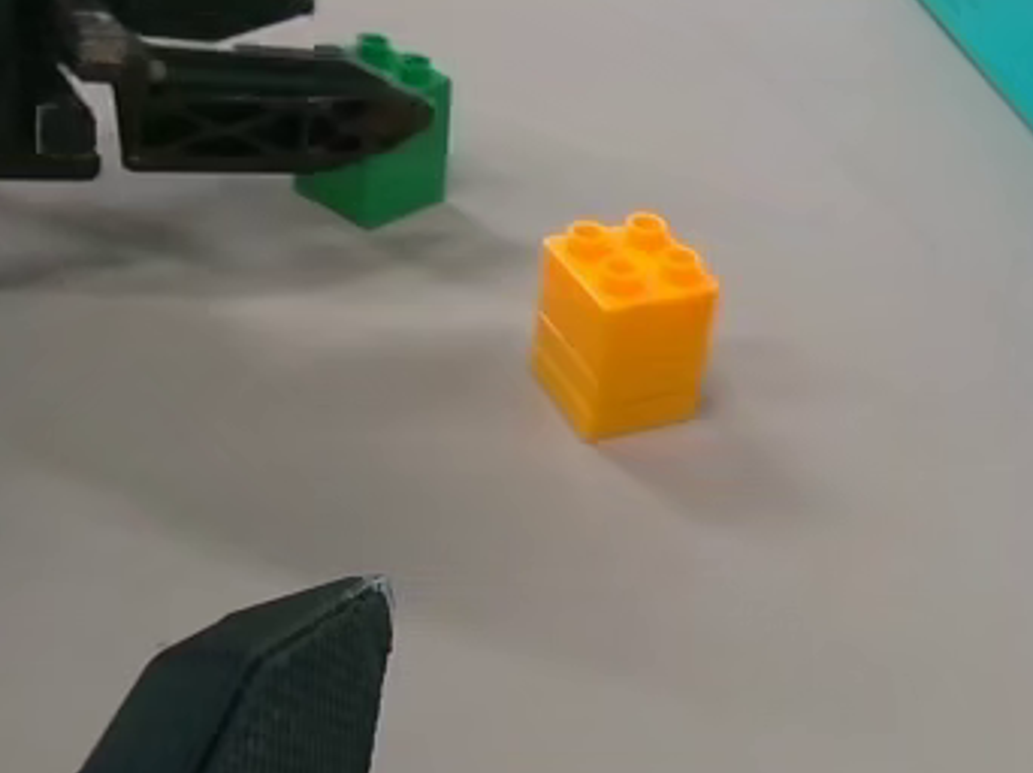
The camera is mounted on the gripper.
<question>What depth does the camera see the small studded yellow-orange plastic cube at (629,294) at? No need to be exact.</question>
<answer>0.26 meters</answer>
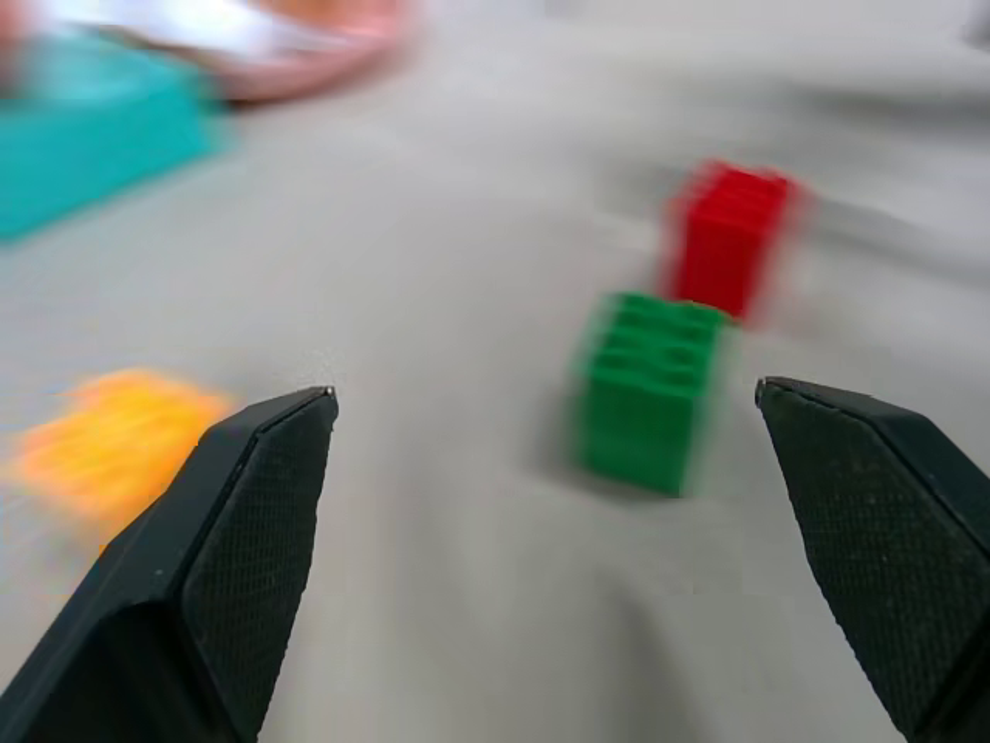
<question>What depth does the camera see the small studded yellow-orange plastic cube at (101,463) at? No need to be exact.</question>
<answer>0.13 meters</answer>
